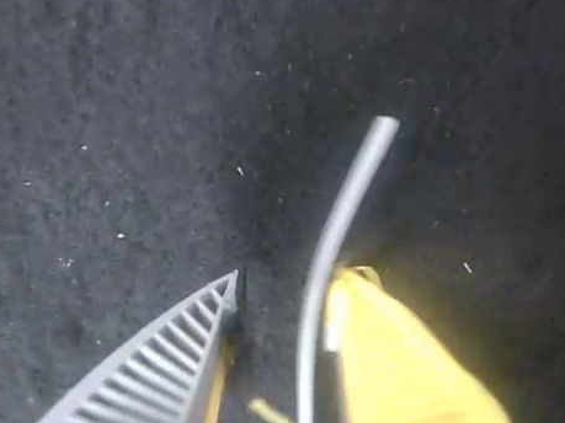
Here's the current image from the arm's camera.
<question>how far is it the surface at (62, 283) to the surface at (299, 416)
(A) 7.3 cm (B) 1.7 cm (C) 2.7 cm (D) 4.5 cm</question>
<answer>A</answer>
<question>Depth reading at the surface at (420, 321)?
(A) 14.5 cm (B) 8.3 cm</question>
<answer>A</answer>
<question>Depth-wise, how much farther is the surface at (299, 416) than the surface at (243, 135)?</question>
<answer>2.0 cm</answer>
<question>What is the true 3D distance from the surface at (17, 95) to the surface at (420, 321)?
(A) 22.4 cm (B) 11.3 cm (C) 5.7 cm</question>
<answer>B</answer>
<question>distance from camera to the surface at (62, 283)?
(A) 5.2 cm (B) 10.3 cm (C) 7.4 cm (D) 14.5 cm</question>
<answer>D</answer>
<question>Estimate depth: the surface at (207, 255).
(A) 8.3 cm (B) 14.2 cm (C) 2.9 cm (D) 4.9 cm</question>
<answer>B</answer>
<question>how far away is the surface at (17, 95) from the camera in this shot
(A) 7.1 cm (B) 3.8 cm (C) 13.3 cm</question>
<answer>C</answer>
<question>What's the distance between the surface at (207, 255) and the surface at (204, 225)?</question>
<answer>0.8 cm</answer>
